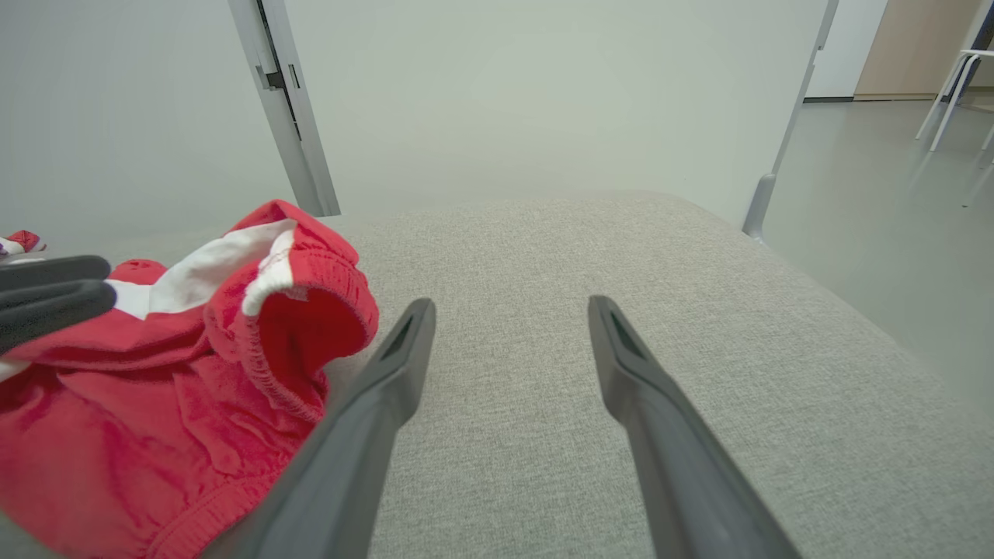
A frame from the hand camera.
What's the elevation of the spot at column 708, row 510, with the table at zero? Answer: 0.123 m.
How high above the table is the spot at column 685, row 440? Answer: 0.123 m.
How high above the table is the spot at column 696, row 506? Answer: 0.123 m.
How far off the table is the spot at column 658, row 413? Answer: 0.122 m.
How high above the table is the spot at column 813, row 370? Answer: 0.000 m.
